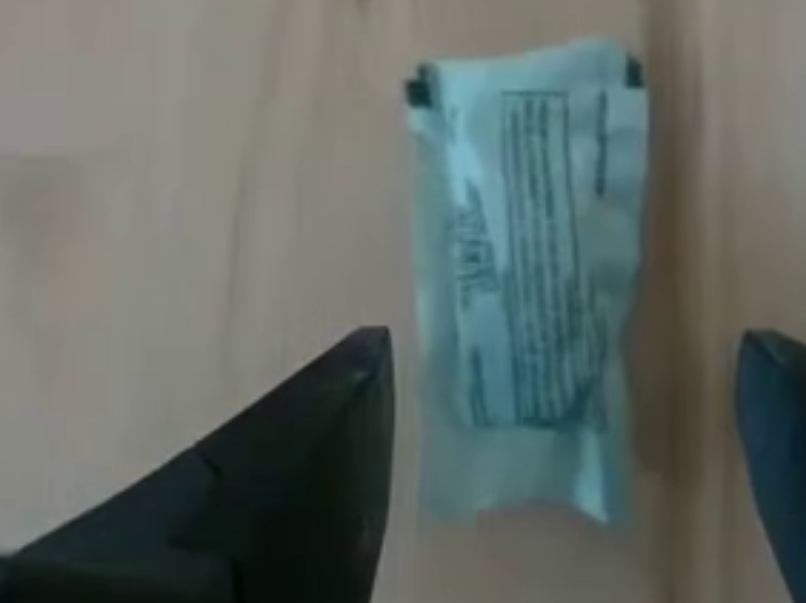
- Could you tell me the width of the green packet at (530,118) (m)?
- Around 0.028 meters across.
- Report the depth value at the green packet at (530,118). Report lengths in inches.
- Looks like 4.5 inches.
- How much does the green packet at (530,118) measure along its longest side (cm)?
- Approximately 5.4 centimeters.
